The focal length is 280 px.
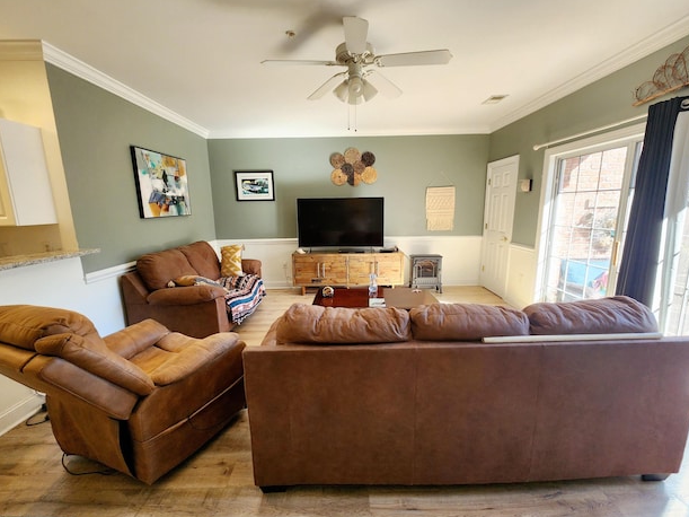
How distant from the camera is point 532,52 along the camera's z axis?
2.25 m

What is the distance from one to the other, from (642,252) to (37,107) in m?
4.58

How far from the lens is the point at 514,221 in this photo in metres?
3.88

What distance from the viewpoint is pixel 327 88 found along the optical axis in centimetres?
224

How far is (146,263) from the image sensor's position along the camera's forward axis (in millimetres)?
2749

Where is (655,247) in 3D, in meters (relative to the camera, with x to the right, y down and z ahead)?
(2.18, -0.07, 2.01)

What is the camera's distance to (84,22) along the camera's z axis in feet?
5.71

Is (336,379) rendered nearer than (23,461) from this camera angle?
Yes

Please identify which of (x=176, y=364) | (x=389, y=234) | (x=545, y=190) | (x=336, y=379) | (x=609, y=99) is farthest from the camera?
(x=389, y=234)

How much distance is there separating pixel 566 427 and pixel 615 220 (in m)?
2.16

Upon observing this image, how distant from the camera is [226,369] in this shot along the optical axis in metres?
1.66

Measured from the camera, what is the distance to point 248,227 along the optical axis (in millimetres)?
4713

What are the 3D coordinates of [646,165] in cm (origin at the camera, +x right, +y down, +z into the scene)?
(213, -66, 203)

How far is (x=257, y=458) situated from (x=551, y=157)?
3.84 metres

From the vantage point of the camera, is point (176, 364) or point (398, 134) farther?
point (398, 134)

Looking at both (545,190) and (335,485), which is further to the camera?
(545,190)

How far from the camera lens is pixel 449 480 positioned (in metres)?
1.33

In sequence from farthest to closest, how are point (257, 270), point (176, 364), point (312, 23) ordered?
point (257, 270)
point (312, 23)
point (176, 364)

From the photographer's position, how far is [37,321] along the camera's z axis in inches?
42.1

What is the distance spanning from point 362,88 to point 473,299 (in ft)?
11.0

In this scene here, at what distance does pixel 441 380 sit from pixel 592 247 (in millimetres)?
2607

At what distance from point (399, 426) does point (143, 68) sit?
127 inches

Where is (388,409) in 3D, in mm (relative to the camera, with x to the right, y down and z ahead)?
(192, 665, 1245)
